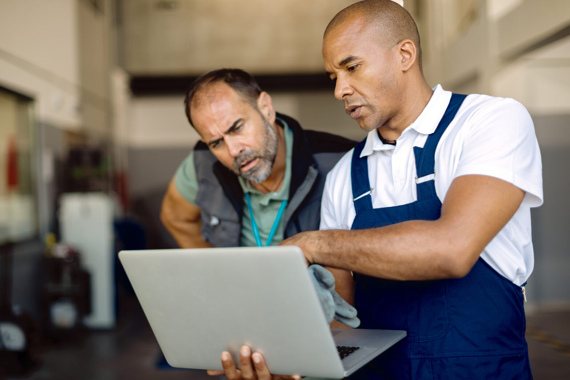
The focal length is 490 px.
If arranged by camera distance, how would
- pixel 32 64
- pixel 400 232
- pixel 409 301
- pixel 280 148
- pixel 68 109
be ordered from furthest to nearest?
pixel 68 109 > pixel 32 64 > pixel 280 148 > pixel 409 301 > pixel 400 232

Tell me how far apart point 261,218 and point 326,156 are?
0.34 metres

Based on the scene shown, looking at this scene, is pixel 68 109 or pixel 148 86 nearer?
pixel 68 109

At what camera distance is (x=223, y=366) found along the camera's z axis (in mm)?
1014

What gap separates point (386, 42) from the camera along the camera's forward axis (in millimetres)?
1224

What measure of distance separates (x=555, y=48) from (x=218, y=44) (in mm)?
4984

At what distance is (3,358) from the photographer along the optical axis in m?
3.52

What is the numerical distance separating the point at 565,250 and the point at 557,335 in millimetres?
1100

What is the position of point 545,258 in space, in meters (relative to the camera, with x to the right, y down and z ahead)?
(2.64, 0.69, 4.97)

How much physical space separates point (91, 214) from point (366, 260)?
4.58 metres

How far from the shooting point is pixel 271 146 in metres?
1.80

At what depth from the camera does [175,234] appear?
2.32 meters

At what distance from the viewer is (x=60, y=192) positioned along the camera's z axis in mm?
5543

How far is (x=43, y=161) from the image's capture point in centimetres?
512

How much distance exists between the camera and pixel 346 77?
48.7 inches

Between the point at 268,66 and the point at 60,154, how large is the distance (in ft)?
12.3

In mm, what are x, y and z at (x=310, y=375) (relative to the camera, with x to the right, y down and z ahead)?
(48, 344, 907)

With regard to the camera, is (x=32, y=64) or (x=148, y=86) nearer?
(x=32, y=64)

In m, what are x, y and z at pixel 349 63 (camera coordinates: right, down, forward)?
(0.16, -0.31, 1.21)

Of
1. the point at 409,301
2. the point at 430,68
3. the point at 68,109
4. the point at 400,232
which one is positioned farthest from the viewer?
the point at 430,68

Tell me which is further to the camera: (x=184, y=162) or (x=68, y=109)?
(x=68, y=109)

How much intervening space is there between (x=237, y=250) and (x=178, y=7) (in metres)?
7.93

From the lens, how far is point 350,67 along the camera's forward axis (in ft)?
4.00
